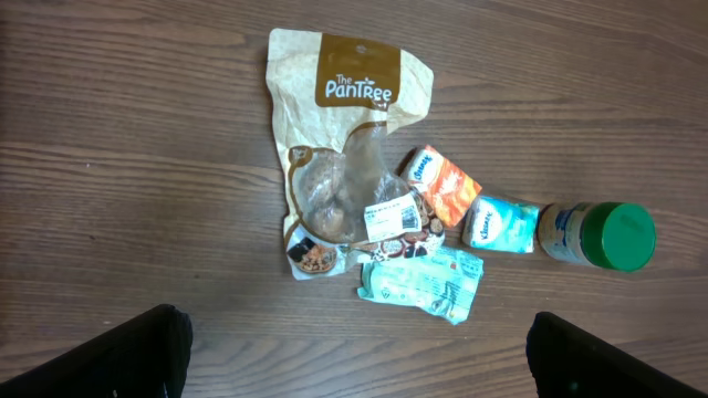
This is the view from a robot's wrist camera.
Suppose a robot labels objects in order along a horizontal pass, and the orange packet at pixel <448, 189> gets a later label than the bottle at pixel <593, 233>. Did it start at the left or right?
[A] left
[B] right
[B]
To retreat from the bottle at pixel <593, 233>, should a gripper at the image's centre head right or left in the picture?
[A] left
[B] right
[A]
